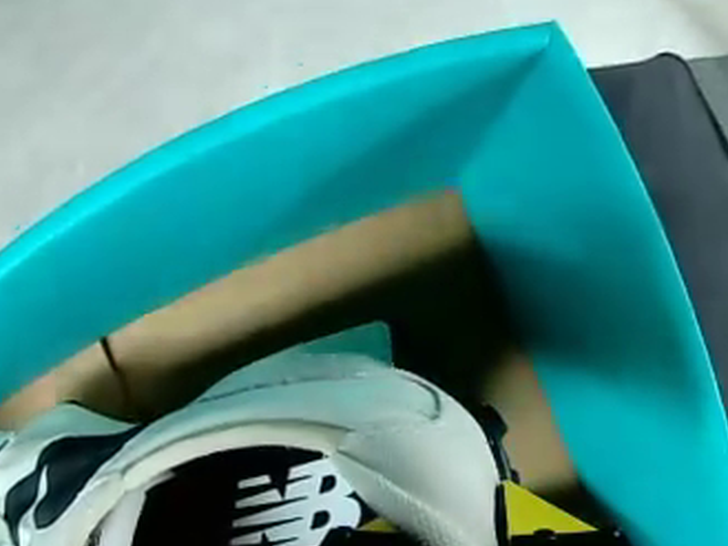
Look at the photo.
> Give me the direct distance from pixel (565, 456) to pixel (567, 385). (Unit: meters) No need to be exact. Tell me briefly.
Just about 0.06m.
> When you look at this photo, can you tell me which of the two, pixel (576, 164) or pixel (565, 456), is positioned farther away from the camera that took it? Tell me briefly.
Pixel (565, 456), I'd say.
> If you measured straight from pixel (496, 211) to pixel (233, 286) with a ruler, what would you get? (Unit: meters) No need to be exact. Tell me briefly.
Around 0.13m.
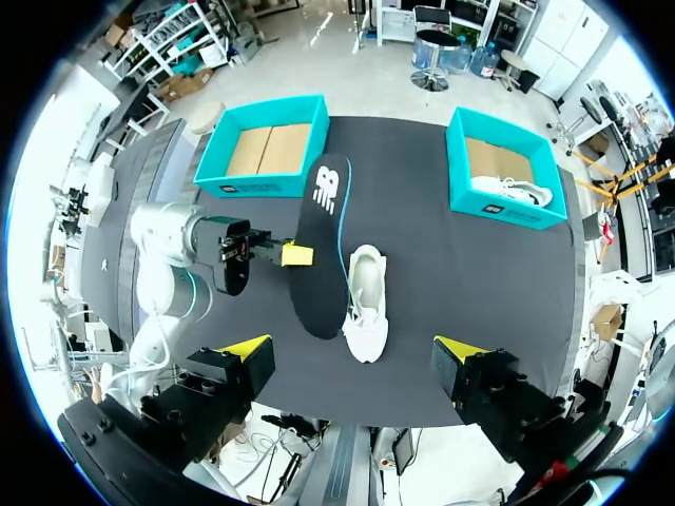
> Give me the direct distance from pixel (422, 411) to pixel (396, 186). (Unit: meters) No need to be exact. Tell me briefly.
Just about 0.67m.
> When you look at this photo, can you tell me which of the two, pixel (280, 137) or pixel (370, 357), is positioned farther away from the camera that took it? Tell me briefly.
Pixel (280, 137), I'd say.
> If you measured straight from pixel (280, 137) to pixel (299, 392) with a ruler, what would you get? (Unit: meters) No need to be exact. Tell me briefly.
Around 0.83m.
